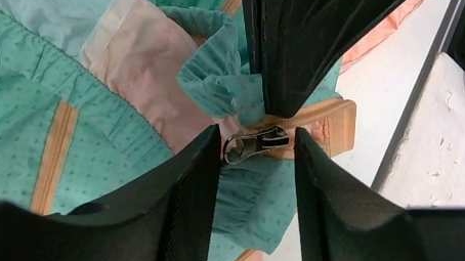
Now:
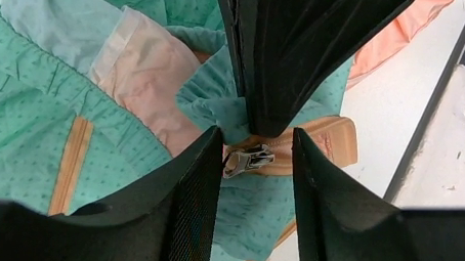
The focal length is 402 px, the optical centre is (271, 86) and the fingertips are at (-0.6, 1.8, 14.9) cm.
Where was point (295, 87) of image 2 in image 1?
[313, 63]
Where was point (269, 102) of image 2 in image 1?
[288, 79]
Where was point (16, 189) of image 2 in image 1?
out of view
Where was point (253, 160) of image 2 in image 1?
[265, 142]
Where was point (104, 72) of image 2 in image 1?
[96, 54]
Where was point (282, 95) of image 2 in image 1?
[300, 71]
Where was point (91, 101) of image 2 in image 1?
[81, 87]
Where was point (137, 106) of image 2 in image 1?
[132, 93]
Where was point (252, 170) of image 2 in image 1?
[264, 152]
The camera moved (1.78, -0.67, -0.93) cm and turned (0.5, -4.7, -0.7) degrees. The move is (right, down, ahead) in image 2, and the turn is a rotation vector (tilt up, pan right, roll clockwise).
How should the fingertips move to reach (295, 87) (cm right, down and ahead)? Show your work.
Match in image 1: (313, 63)
Lens distortion: small
With the camera's turn undone = (313, 63) rotated by (-0.5, 4.7, 0.7) degrees = (347, 67)
Shift in x = 347 - 295 = 52 px
Pixels from centre = 347 - 271 = 76 px
Depth = (focal length * move right - pixels from centre * move ahead) / shift = (402 * 1.78 - 76 * (-0.93)) / 52 = (715.56 - (-70.68)) / 52 = 786.24 / 52 = 15.1 cm
Right of the camera = (x - centre x) * depth / focal length = (295 - 271) * 15.1 / 402 = 0.9 cm
Down from the camera = (y - centre y) * depth / focal length = (87 - 86) * 15.1 / 402 = 0.0 cm
Offset = (right, down, depth) - fingertips = (0.9, 0.0, 15.1) - (-0.6, 1.8, 14.9) = (1.5, -1.8, 0.2) cm
Would the fingertips close on that exact spot? maybe
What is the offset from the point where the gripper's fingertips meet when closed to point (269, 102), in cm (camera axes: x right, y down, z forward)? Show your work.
Match in image 1: (288, 79)
Lens distortion: small
With the camera's turn undone = (288, 79) rotated by (-0.5, 4.7, 0.7) degrees = (321, 83)
Shift in x = 321 - 269 = 52 px
Pixels from centre = 321 - 271 = 50 px
Depth = (focal length * move right - pixels from centre * move ahead) / shift = (402 * 1.78 - 50 * (-0.93)) / 52 = (715.56 - (-46.5)) / 52 = 762.06 / 52 = 14.7 cm
Right of the camera = (x - centre x) * depth / focal length = (269 - 271) * 14.7 / 402 = -0.1 cm
Down from the camera = (y - centre y) * depth / focal length = (102 - 86) * 14.7 / 402 = 0.6 cm
Offset = (right, down, depth) - fingertips = (-0.1, 0.6, 14.7) - (-0.6, 1.8, 14.9) = (0.5, -1.2, -0.2) cm
Would the fingertips close on that exact spot? maybe
